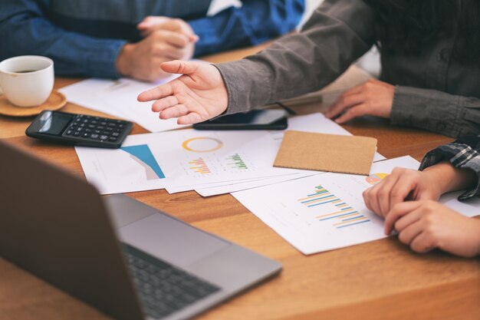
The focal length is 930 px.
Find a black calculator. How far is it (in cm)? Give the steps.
Pixel: (79, 130)
Endpoints: (28, 126), (129, 133)
Apparent size = sqrt((129 - 28)^2 + (133 - 126)^2) = 101 px
Physical size: about 16.0 cm
Distance = focal length * physical size / apparent size = 930 * 16.0 / 101 = 147.3 cm
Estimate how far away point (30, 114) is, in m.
1.54
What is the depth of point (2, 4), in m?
1.76
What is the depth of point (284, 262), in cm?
117.8
